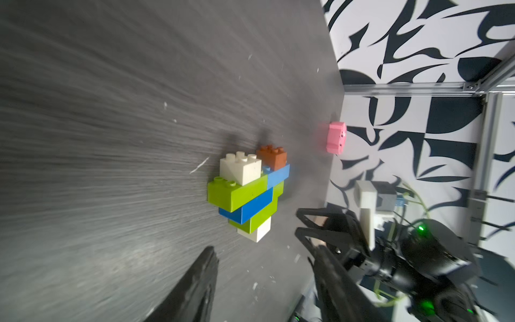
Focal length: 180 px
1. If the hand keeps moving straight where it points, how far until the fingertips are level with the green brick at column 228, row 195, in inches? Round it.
About 3 inches
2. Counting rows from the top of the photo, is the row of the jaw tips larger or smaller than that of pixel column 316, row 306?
Smaller
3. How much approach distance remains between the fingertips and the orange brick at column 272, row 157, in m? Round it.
About 0.13 meters
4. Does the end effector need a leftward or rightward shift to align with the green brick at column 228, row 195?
Left
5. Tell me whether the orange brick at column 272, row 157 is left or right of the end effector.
Right
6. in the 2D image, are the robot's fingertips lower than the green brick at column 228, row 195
Yes
